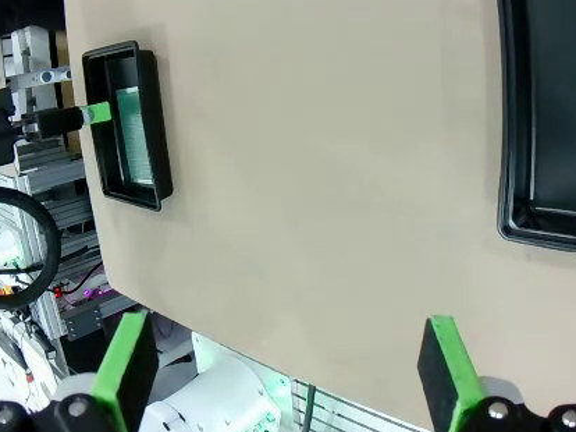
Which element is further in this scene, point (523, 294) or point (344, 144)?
point (344, 144)

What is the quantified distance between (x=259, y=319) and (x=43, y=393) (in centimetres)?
170.3

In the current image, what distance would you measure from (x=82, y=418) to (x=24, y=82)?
1.61m

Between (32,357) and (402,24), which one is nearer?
(402,24)

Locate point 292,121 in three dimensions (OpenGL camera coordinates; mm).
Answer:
(4, 79, -414)

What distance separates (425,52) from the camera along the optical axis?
31.8 cm

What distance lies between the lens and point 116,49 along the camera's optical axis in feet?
1.65

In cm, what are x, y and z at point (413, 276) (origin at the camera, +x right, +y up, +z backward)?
(9.8, -4.8, -37.8)

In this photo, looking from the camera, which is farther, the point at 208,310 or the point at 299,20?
the point at 208,310

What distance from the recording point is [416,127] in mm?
339

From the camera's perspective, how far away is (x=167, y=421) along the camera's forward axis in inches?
26.97

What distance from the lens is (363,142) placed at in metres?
0.37

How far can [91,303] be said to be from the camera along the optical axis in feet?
5.63

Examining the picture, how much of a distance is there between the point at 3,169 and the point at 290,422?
133.4 centimetres

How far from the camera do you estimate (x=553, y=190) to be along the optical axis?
28.3 cm

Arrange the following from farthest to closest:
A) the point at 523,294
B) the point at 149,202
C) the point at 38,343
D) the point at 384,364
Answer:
the point at 38,343 → the point at 149,202 → the point at 384,364 → the point at 523,294

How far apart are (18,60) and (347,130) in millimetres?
2045

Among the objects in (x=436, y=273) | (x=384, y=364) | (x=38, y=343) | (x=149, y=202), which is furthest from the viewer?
(x=38, y=343)

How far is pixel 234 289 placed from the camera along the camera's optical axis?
1.757ft

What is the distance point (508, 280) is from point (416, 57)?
16.7 cm

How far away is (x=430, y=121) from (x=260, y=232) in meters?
0.21

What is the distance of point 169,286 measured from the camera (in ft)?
2.07

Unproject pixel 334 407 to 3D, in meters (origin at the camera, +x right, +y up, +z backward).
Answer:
(0.068, -0.280, -0.689)
